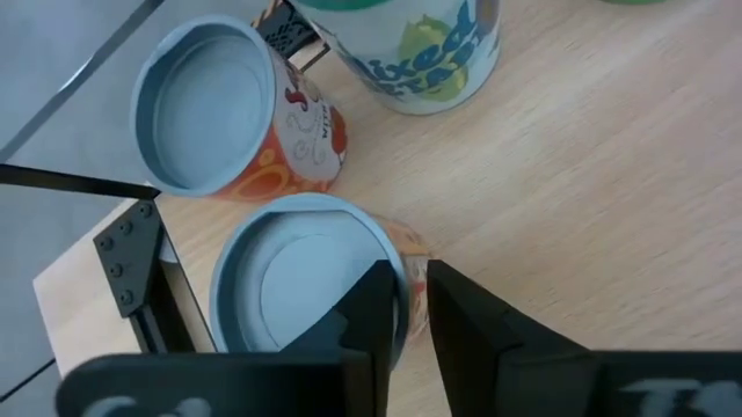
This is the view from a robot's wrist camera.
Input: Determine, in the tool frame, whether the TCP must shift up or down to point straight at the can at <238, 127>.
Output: Up.
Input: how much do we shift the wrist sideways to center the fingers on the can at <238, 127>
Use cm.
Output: Left by 5.7 cm.
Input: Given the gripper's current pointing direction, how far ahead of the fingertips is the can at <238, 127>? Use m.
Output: Approximately 0.032 m.
